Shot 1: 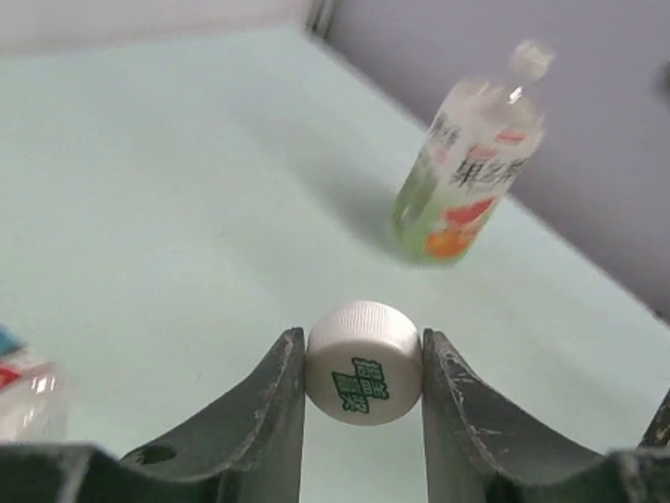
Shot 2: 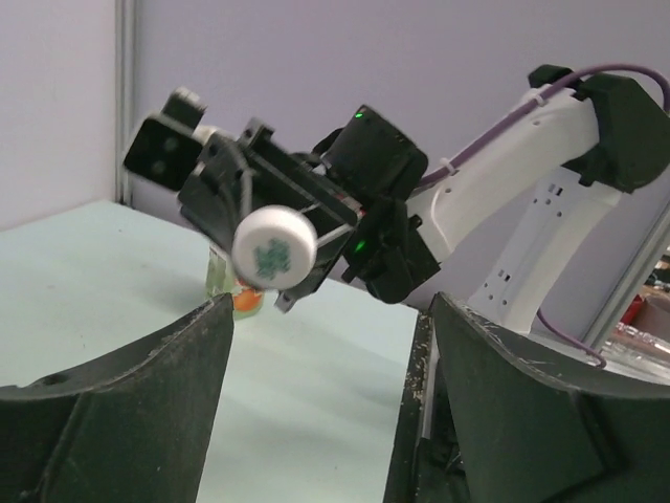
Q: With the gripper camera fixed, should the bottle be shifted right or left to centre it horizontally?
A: right
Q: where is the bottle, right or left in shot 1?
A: right
